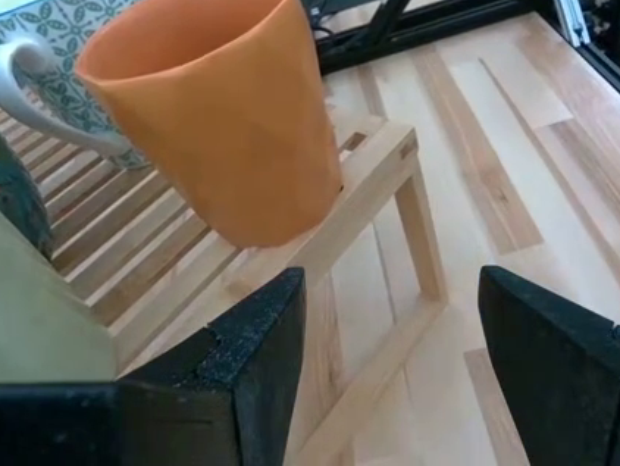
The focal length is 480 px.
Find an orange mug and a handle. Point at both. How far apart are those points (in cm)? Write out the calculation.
Orange mug: at (196, 68), depth ≈ 15.1 cm
Handle: at (27, 49), depth ≈ 21.2 cm
Offset in the image plane ≈ 10.0 cm
Depth offset = 21.2 - 15.1 = 6.1 cm
Distance = √(offset in the image plane² + depth offset²) = √(10.0² + 6.1²) = 11.7 cm
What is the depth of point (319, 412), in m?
0.337
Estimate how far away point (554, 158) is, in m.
0.452
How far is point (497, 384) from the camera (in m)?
0.320
